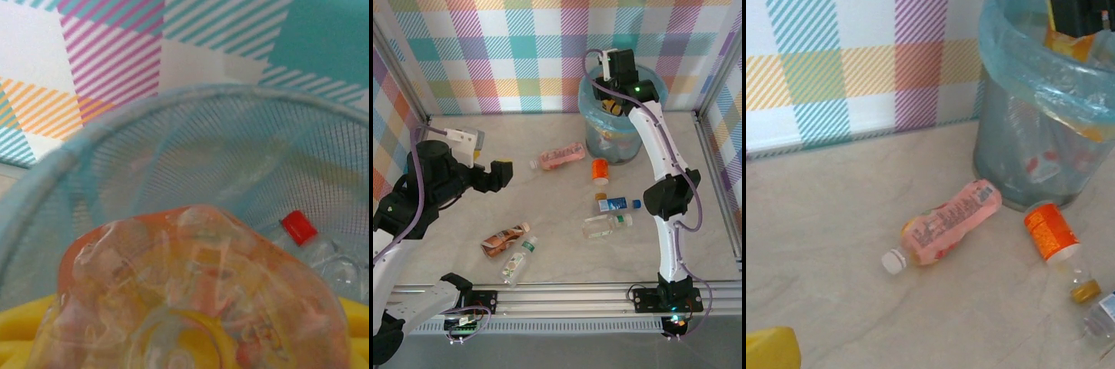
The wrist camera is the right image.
The pink bottle at column 950, row 224 has a width of 60 mm.
The camera is separated from the orange bottle at column 1051, row 233 by 525 mm.
